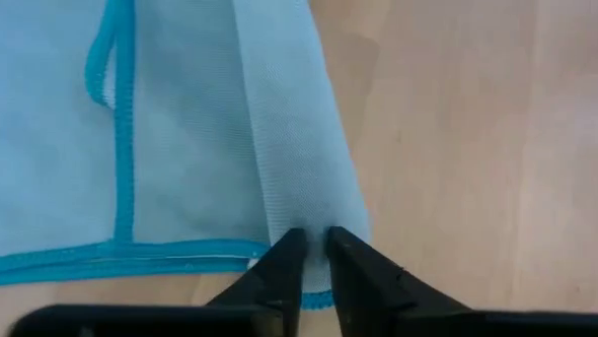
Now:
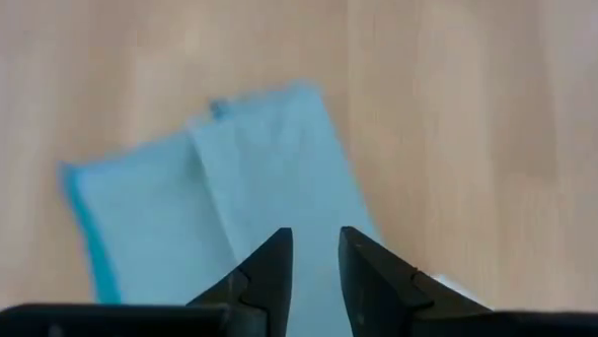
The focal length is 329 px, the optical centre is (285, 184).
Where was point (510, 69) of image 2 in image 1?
out of view
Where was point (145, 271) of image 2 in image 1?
hidden
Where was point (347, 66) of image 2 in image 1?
[523, 117]
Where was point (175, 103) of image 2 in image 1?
[342, 92]
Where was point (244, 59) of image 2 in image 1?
[422, 73]
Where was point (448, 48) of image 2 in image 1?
out of view
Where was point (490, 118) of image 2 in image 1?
out of view
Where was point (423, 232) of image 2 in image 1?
hidden
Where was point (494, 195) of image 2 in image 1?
out of view
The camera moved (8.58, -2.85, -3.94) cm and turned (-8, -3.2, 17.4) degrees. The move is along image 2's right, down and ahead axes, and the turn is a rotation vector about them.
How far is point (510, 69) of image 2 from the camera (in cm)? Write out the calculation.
Match in image 1: out of view, so can't triangulate
Depth ~ 21.6 cm
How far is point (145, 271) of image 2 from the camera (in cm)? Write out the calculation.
Match in image 1: hidden, so can't triangulate
Depth ~ 18.1 cm
